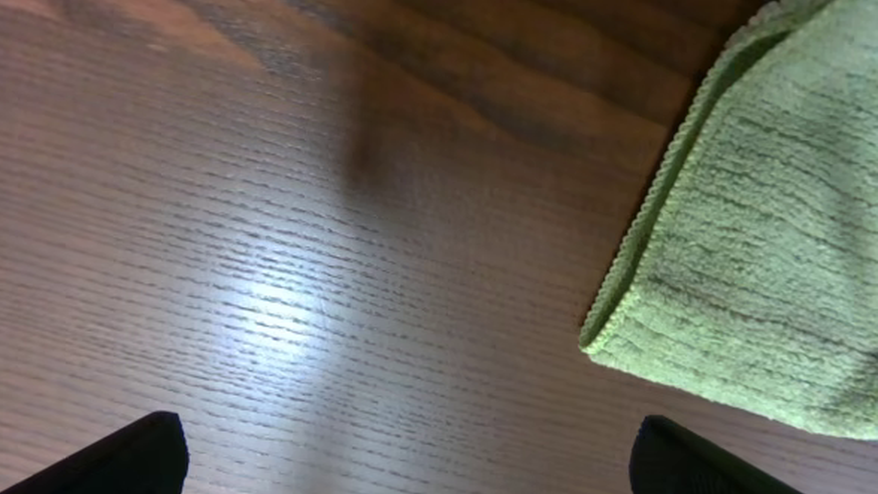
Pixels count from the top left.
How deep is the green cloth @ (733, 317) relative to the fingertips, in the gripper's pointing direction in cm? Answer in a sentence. Along where the gripper points, the separation between its tips and the green cloth is 5.9 cm.
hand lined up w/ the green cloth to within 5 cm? Nope.
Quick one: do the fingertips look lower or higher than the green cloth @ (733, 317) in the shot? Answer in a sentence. The fingertips are lower in the shot.
